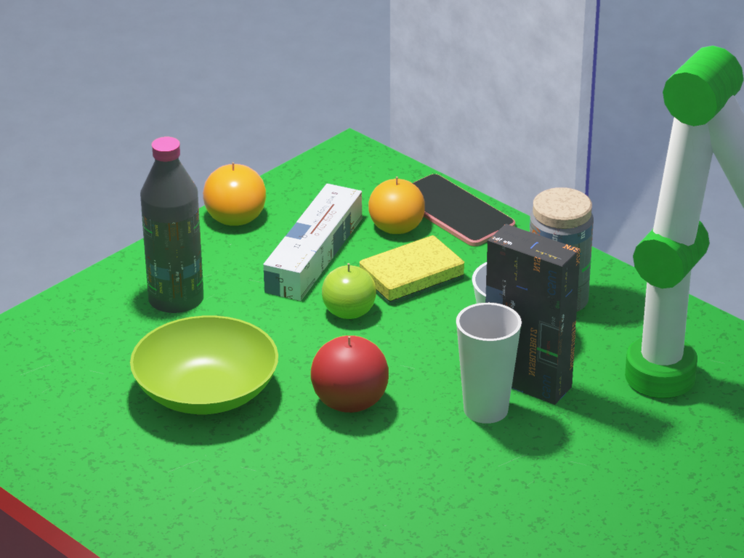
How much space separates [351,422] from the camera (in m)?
2.289

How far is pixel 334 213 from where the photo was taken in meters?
2.547

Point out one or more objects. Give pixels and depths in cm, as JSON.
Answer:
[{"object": "cup", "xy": [487, 359], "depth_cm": 223.0}]

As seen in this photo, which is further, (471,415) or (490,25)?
(490,25)

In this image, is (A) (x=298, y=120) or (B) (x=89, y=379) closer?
(B) (x=89, y=379)

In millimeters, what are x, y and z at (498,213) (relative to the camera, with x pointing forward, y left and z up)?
(2605, -151, 79)

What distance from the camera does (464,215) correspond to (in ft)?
8.536

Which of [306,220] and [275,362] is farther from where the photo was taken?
[306,220]

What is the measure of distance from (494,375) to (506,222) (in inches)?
15.07

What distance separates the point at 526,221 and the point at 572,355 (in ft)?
1.091

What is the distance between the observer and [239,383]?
7.670 ft

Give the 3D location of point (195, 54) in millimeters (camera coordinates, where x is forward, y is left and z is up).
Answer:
(4844, 393, 499)

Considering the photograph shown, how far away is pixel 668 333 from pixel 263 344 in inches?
17.03

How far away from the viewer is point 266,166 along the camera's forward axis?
4.454 m

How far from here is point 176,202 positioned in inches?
93.48

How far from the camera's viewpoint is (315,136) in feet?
14.928

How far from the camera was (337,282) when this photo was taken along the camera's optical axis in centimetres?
241.2

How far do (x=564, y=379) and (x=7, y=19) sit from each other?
2951 millimetres
